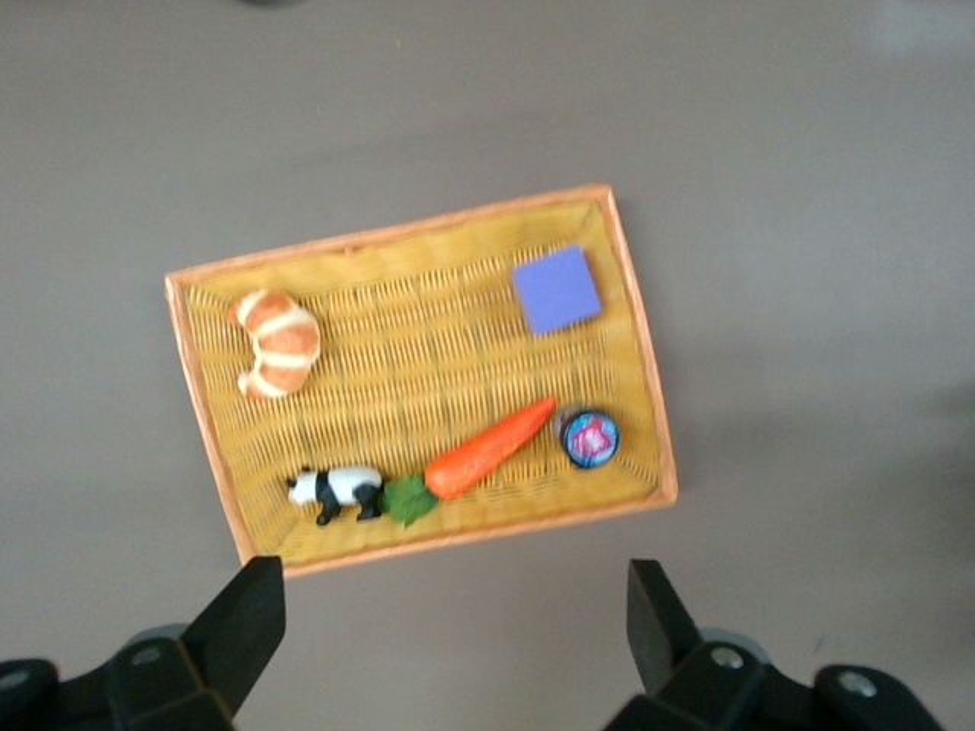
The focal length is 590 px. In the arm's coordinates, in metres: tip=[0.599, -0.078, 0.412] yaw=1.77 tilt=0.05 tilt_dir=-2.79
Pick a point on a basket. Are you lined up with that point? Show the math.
Basket: pixel (431, 354)
Where the gripper would land: (486, 422)
Offset right in the picture ≈ -0.051 m
Offset up in the picture ≈ 0.066 m
Picture right, in the arm's axes = (cos(yaw), sin(yaw)) = (cos(1.77), sin(1.77)) = (-0.198, 0.980)
Picture up, in the arm's axes = (-sin(yaw), cos(yaw)) = (-0.980, -0.198)
Move = offset right × picture right + offset up × picture up = -0.051 × (-0.198, 0.980) + 0.066 × (-0.980, -0.198) = (-0.055, -0.063) m
New position = tip + move = (0.599, -0.078) + (-0.055, -0.063) = (0.544, -0.141) m
Length of the move = √((-0.055)² + (-0.063)²) = 0.084 m
Lined up (within 0.02 m)? 0.084 ≥ 0.02, so no
